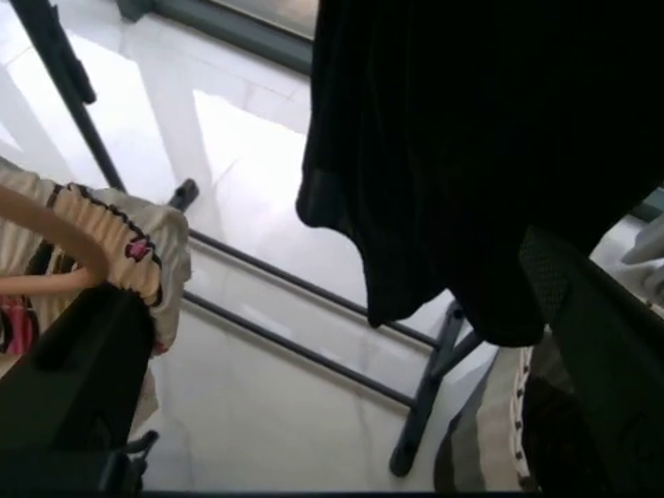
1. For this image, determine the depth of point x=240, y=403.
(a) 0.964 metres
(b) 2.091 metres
a
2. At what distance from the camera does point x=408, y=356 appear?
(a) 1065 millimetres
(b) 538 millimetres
a
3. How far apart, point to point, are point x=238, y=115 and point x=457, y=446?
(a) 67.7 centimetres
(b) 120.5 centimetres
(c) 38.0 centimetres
b
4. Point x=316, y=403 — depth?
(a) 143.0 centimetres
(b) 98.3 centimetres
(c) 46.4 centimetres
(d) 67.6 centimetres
b
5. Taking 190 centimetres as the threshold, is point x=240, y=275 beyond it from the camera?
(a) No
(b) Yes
a
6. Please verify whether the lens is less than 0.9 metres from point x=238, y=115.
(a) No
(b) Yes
a
